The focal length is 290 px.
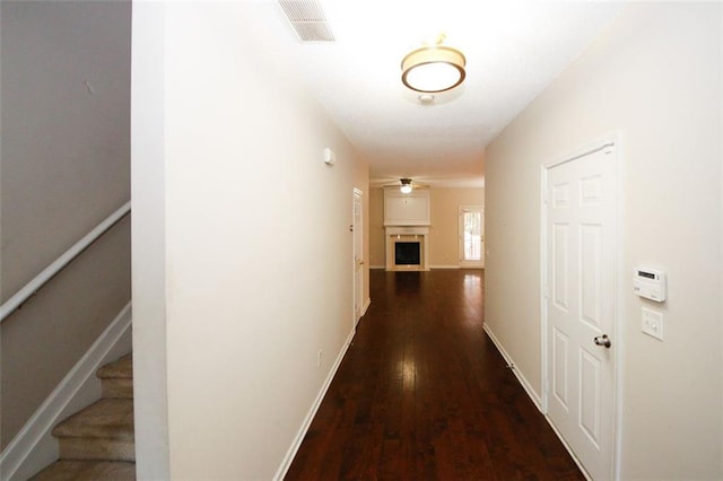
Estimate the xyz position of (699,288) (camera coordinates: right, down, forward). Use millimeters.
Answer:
(1271, 180, 1096)

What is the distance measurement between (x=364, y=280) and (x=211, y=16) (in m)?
4.68

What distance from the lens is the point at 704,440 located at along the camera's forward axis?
1.09 m

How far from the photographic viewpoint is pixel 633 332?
1.44 meters

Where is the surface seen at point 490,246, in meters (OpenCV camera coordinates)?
(1.80, 0.09, 4.07)

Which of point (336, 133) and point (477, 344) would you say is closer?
point (336, 133)

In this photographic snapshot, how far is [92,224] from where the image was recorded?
1.89 meters

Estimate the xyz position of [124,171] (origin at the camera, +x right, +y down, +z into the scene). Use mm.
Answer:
(-1699, -499, 2094)

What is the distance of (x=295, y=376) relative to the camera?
2.05m

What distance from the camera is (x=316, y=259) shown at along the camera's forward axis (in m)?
2.57

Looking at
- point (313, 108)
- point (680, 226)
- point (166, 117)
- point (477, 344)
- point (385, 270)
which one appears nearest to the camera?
point (166, 117)

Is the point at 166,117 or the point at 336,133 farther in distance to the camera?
the point at 336,133

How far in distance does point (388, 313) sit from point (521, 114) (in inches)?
145

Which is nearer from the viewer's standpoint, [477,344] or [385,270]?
[477,344]

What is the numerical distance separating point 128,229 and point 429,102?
2.61 m

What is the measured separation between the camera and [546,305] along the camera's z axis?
2.36 metres

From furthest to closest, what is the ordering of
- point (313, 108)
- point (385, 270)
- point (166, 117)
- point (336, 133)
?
point (385, 270)
point (336, 133)
point (313, 108)
point (166, 117)

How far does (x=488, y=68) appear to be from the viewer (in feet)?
6.64

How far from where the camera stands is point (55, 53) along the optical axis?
1692 mm

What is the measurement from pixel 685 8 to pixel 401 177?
20.1 feet

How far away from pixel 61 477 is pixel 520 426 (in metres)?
2.88

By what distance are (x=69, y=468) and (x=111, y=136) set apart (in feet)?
6.52

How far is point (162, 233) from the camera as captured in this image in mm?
923
